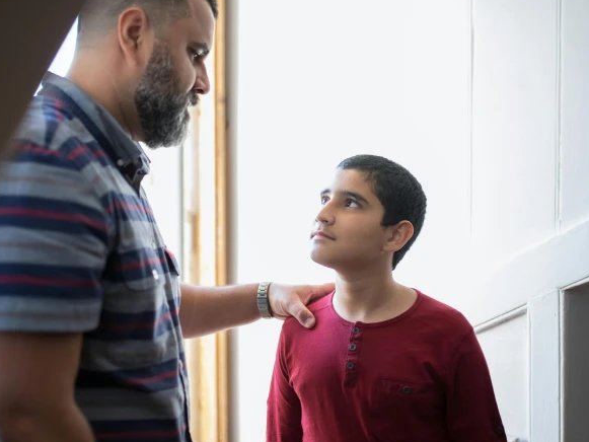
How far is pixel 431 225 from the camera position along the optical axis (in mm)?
1439

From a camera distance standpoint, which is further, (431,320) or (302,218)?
(302,218)

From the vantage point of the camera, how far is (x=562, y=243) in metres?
1.19

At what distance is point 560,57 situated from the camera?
4.02 feet

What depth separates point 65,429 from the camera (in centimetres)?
59

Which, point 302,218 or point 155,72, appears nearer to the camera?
point 155,72

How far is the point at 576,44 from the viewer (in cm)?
120

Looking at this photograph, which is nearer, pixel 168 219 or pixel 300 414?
pixel 300 414

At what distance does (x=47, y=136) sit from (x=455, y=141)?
99cm

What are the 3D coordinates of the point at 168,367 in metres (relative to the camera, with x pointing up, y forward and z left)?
(-0.18, 0.76, 0.16)

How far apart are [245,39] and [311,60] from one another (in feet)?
0.90

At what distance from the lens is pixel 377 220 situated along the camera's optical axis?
1138 millimetres

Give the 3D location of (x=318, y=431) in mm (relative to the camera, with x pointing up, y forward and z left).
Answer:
(-382, 1096, -44)

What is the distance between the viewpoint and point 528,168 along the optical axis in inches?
49.5

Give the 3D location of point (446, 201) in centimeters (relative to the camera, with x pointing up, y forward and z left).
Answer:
(5, 141, -35)

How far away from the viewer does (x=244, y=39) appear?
188cm

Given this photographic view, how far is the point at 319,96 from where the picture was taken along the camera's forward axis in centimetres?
169

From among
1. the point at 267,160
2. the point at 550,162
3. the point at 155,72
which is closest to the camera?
the point at 155,72

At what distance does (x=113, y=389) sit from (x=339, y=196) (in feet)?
1.93

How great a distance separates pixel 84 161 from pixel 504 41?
100cm

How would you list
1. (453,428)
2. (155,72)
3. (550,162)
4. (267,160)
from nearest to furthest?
(155,72) < (453,428) < (550,162) < (267,160)

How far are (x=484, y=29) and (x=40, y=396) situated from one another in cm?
118

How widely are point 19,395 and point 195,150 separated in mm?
1370
